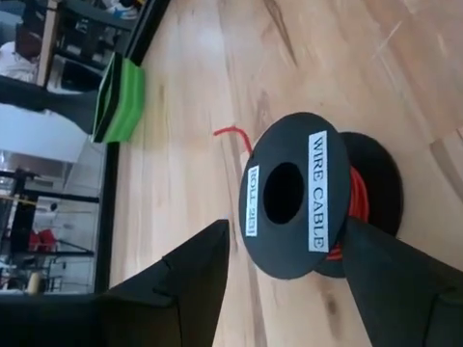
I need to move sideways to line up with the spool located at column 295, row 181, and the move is 0.5 centimeters to the right.
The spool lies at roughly 13.5 centimeters from the camera.
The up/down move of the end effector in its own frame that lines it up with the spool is 0.7 centimeters up.
